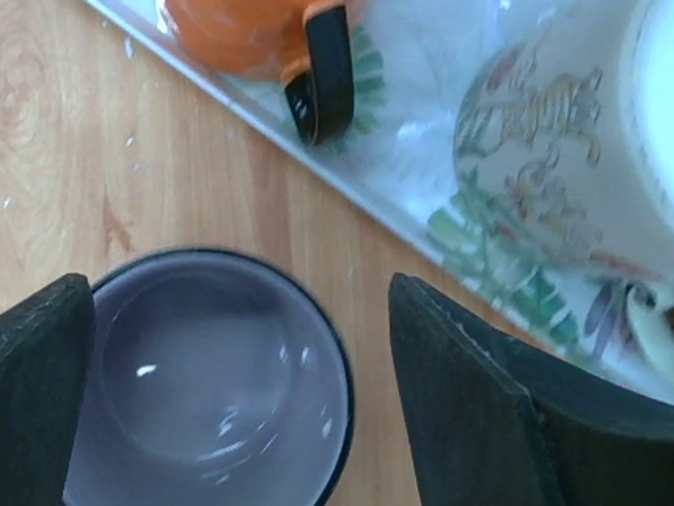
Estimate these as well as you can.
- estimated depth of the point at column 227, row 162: 269 mm
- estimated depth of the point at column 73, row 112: 255 mm
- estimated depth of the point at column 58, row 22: 254 mm
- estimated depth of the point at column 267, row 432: 252 mm
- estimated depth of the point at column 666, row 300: 266 mm
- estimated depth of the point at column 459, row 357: 108 mm
